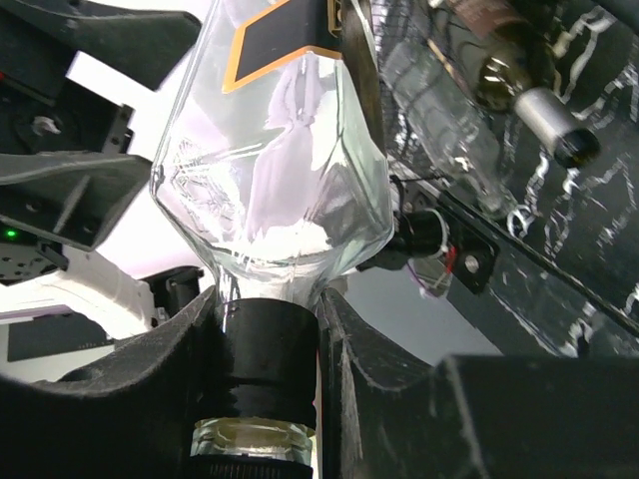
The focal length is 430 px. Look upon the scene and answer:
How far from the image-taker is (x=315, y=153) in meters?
0.115

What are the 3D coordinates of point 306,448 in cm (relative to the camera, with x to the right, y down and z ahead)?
(-0.3, 4.9, 10.0)

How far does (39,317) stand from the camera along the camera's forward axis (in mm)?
746

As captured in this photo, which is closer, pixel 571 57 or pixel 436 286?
pixel 571 57

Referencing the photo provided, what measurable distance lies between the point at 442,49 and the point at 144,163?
0.344 metres

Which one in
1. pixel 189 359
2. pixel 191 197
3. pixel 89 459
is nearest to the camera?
pixel 89 459

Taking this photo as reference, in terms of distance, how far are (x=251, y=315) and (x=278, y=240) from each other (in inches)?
0.83

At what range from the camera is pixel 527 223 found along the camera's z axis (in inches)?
17.90

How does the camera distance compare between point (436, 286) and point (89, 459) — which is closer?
point (89, 459)

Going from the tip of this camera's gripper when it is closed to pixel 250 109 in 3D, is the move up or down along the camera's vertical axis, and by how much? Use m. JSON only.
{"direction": "up", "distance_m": 0.056}

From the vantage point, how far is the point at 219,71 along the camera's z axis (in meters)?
0.133

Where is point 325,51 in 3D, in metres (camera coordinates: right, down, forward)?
(0.002, -0.056, 0.129)

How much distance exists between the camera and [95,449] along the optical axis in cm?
5.1

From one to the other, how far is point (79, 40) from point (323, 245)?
23.2 centimetres

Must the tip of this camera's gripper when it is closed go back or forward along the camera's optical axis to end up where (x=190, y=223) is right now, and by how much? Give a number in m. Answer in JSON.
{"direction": "back", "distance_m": 0.027}

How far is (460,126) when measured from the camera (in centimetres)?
49.3

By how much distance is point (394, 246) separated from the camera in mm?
517

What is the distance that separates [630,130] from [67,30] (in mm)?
407

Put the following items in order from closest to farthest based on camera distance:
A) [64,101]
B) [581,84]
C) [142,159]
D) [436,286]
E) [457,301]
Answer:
[142,159] → [64,101] → [581,84] → [457,301] → [436,286]

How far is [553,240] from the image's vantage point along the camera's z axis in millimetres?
426

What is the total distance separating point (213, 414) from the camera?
0.098 metres

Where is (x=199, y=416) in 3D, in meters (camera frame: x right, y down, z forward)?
(-0.028, 0.041, 0.097)

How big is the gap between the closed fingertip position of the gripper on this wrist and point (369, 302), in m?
0.688

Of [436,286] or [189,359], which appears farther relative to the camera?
[436,286]

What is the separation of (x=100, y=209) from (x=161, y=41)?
105mm

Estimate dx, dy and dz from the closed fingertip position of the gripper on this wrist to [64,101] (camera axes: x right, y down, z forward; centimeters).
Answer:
(-14.4, -10.6, 11.4)

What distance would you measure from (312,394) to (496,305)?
1.472 feet
